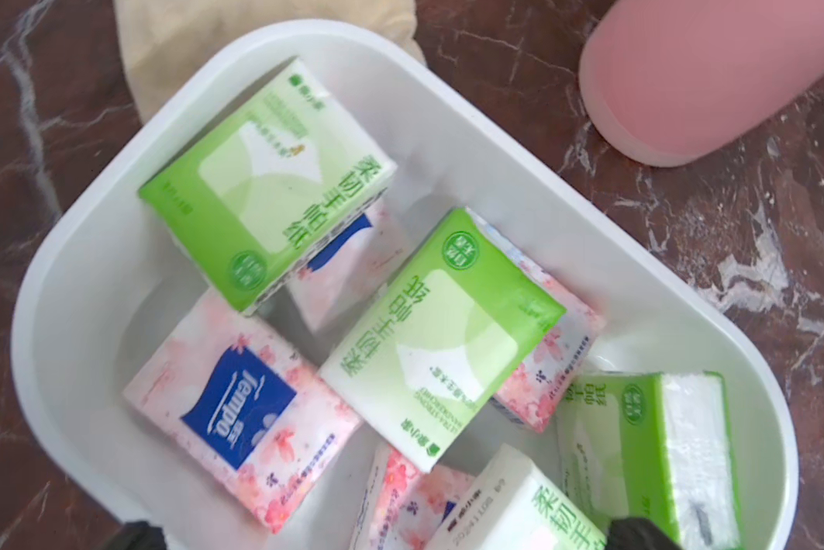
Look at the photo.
[request] If the green-and-white pack at (287, 171) and the green pack at (643, 427) were accidentally swapped, on which side of the green pack at (643, 427) would the green-and-white pack at (287, 171) then be, right or left?
[reply] right
[request] If you widened the canvas to add room next to the green pack at (643, 427) on the side away from the green-and-white pack at (287, 171), which edge would you extend, right or left?
[reply] right
[request] After rotating the image 180 degrees, would the green pack at (643, 427) be shown lower than the green-and-white pack at (287, 171)?
[reply] no
